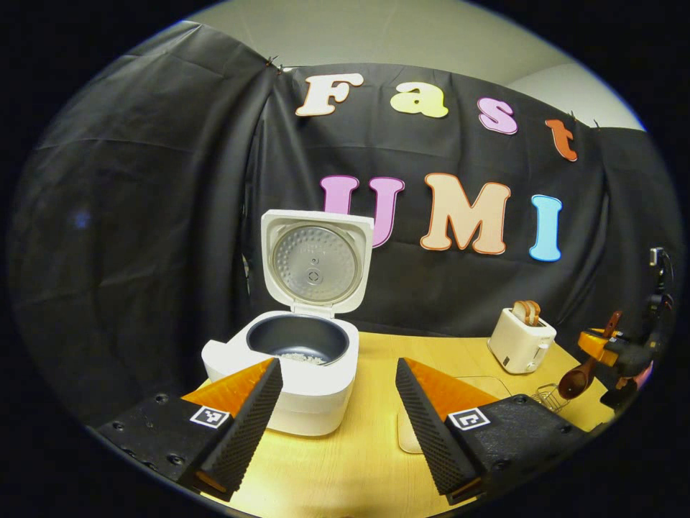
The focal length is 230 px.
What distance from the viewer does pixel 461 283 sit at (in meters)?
0.747

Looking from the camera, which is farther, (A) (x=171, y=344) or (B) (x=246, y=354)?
(A) (x=171, y=344)

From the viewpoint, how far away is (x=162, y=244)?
18.12 inches

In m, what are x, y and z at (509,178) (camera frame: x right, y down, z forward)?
(0.601, -0.338, 0.630)

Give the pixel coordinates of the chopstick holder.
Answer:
(548,396)

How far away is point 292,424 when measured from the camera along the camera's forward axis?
245 mm

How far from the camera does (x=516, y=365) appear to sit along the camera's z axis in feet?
1.404

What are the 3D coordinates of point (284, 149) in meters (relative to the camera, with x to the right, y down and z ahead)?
(-0.230, -0.475, 0.763)

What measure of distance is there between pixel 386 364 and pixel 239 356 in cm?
41.5

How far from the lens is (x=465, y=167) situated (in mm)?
665

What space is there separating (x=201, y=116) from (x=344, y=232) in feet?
1.992

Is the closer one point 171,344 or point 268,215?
point 268,215

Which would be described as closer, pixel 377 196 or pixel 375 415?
pixel 375 415

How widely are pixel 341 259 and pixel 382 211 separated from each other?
0.388 metres

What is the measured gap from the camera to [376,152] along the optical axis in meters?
0.719

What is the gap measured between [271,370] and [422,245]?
2.339ft

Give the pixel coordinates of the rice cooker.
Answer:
(292, 360)

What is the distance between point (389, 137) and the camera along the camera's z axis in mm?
697

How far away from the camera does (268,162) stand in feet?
2.432
